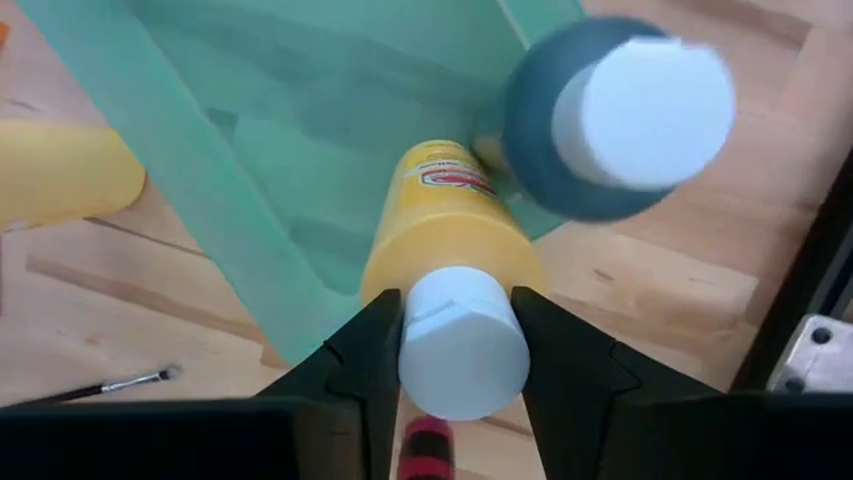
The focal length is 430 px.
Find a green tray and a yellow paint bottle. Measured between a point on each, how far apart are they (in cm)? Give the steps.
Green tray: at (268, 99), depth ≈ 24.1 cm
Yellow paint bottle: at (72, 174), depth ≈ 20.2 cm
Offset across the image ≈ 9.2 cm
Depth offset = 24.1 - 20.2 = 3.9 cm
Distance = sqrt(offset across the image^2 + depth offset^2) = sqrt(9.2^2 + 3.9^2) = 10.0 cm
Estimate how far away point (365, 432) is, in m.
0.06
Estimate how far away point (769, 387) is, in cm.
23.7
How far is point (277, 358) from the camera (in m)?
0.27
